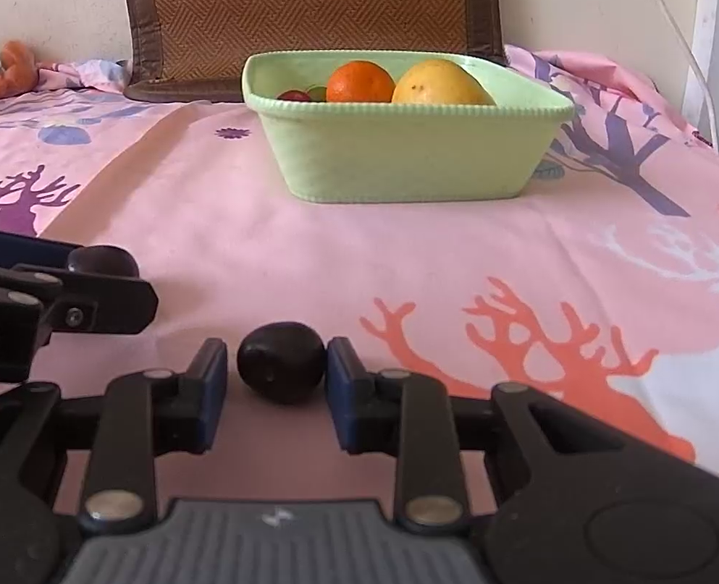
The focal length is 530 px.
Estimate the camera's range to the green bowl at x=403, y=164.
The range from the camera to the green bowl at x=403, y=164 is 9.8 in.
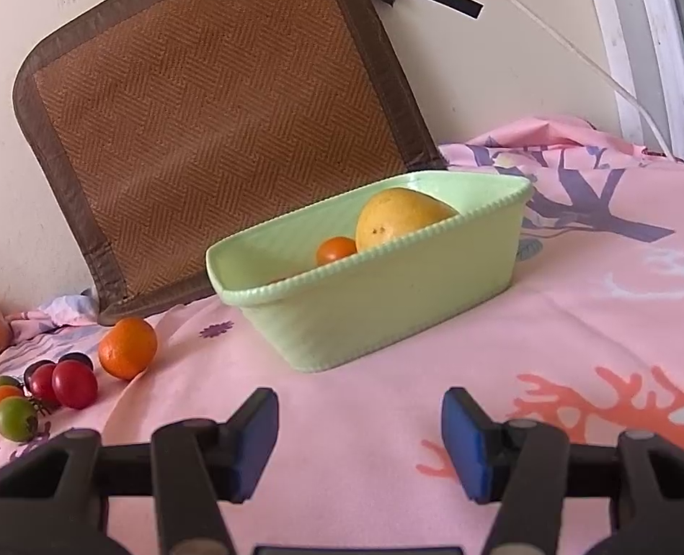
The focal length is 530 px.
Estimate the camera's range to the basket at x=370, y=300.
The range from the camera to the basket at x=370, y=300 is 9.7 in.
